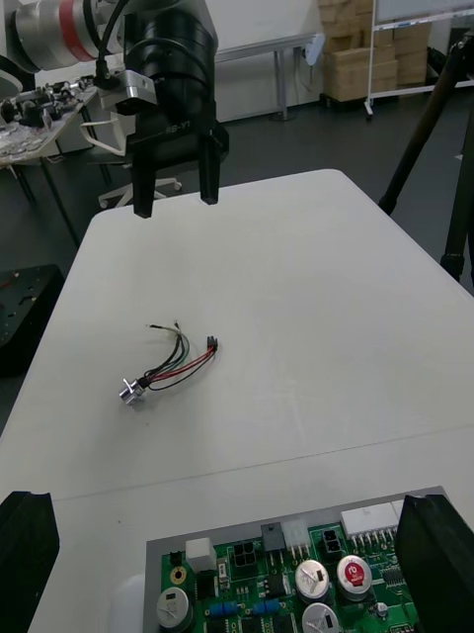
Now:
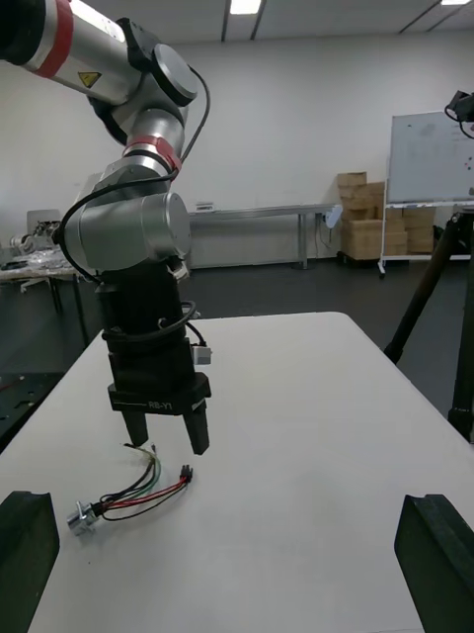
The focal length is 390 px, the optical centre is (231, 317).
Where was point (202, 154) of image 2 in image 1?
out of view
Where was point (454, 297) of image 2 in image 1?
[446, 134]
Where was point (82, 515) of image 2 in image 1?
[131, 389]
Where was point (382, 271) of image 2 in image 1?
[370, 112]
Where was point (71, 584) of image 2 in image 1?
[138, 441]
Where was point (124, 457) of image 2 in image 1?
[152, 337]
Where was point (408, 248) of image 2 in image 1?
[398, 81]
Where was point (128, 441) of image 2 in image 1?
[154, 322]
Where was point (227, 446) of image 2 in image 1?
[244, 315]
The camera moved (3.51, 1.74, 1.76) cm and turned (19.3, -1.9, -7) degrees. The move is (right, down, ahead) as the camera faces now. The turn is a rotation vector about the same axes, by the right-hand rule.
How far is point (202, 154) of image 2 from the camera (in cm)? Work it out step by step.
Same point in image 1: out of view, so can't triangulate
Estimated depth: about 514.2 cm
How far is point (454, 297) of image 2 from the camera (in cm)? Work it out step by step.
Same point in image 1: (446, 134)
Lens distortion: small
With the camera's turn undone = (446, 134) rotated by (-19.3, 1.9, 7) degrees = (457, 301)
Shift in y = 301 - 297 = 4 px, too small to triangulate
Estimated depth: about 393.1 cm
